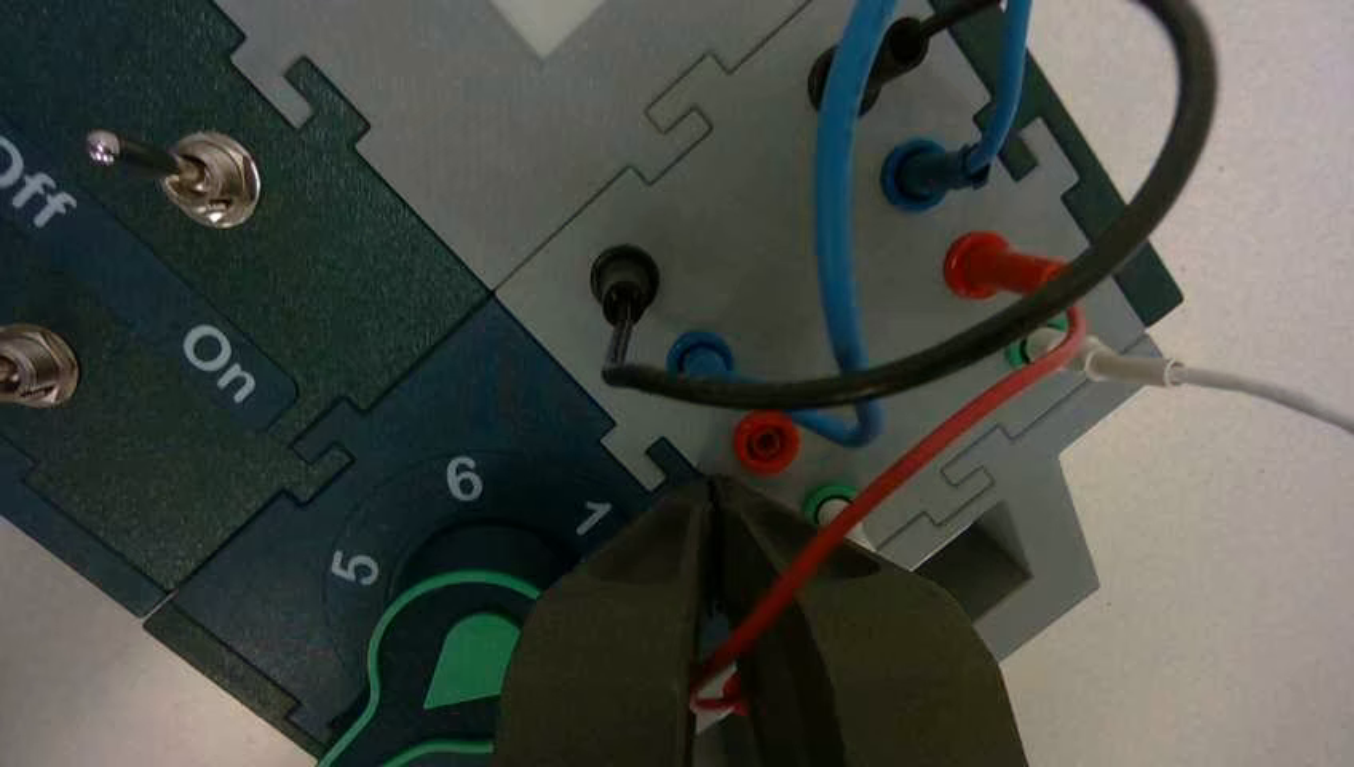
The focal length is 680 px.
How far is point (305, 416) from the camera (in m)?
0.139
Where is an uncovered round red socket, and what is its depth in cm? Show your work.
Pixel: (767, 441)
Edge pixels: (733, 444), (800, 444)
Apparent size = 800 - 733 = 67 px
Real size ~ 1.4 cm
Distance from the camera = focal length * real size / apparent size = 680 * 1.4 / 67 = 14.2 cm
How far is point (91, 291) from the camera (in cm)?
13.0
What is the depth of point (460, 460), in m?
0.143
